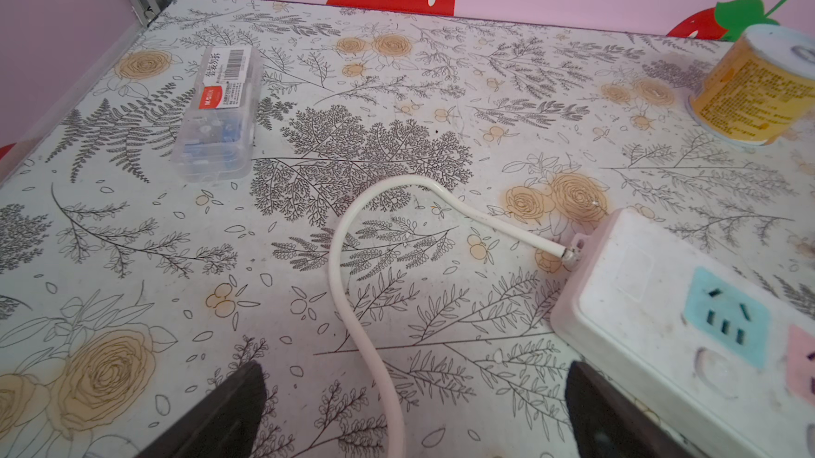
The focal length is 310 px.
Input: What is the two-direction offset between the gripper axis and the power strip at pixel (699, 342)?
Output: Right: 5.1 in; down: 1.2 in.
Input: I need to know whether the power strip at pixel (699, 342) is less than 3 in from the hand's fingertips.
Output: No.
